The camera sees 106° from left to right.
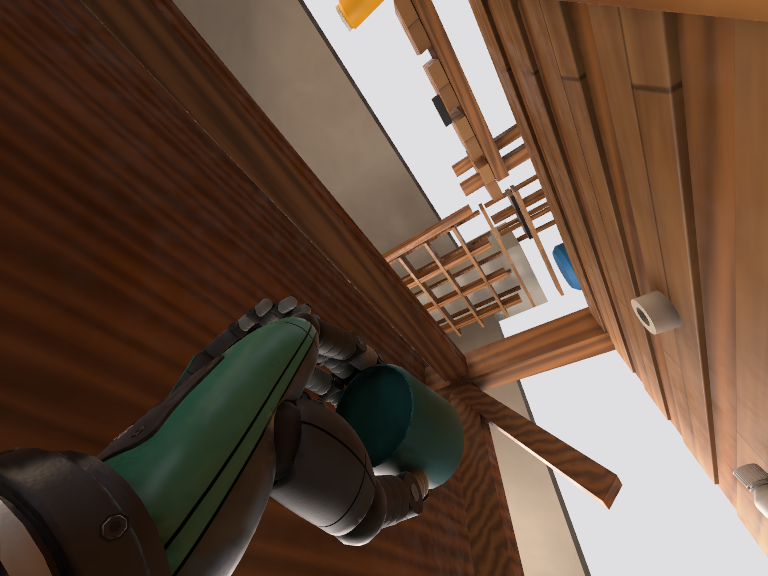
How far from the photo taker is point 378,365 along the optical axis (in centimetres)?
18.0

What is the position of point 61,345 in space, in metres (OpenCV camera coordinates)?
(-0.398, 0.071, 0.360)

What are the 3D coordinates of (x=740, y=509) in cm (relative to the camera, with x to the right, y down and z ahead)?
(64.0, 39.7, 52.4)

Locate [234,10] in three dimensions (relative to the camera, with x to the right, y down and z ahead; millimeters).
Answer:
(-1247, -2314, 2436)

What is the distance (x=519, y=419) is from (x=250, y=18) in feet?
11.36

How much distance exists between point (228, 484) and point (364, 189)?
3.45m

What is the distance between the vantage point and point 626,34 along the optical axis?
0.710ft

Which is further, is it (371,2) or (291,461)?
(371,2)

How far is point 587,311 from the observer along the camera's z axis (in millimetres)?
985

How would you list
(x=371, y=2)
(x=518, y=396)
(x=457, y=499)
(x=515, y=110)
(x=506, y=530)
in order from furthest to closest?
(x=518, y=396) > (x=371, y=2) > (x=457, y=499) > (x=506, y=530) > (x=515, y=110)

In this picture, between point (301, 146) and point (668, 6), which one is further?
point (301, 146)

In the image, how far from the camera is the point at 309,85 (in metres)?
2.73

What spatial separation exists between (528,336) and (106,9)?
4.339 feet

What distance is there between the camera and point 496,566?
71.0cm

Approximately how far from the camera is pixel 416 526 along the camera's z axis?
75.6 cm

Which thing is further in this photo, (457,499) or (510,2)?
(457,499)

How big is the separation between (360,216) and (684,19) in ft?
11.30

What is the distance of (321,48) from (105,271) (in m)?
2.97

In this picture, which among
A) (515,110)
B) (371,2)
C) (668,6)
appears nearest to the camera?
(668,6)

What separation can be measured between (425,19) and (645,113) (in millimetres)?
1753

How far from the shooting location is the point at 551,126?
0.46 m

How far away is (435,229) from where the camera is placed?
275.5cm

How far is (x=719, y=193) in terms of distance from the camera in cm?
22.0
